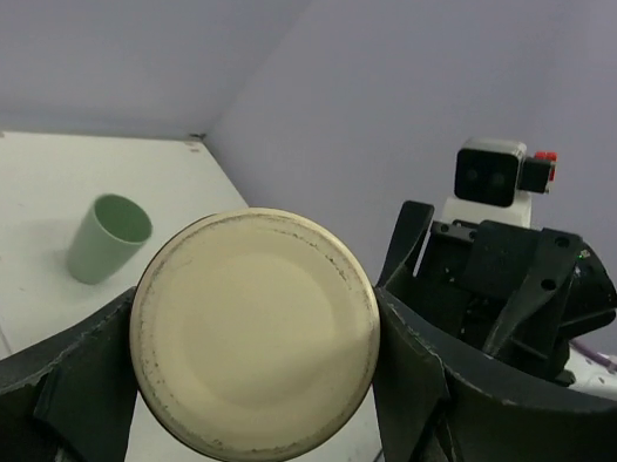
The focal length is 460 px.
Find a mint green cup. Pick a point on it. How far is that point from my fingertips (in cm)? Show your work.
Where the fingertips would meet: at (255, 316), depth ≈ 14.8 cm
Mint green cup: at (94, 248), depth ≈ 53.4 cm
Forward = object depth - fingertip depth = 53.4 - 14.8 = 38.6 cm
Right of the fingertips ≈ -21.0 cm
Down from the fingertips ≈ -1.6 cm
Total distance = √(forward² + right² + down²) = √(38.6² + (-21.0)² + (-1.6)²) = 44.0 cm
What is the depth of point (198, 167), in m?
0.938
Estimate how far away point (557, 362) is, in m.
0.377
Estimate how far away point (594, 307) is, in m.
0.336
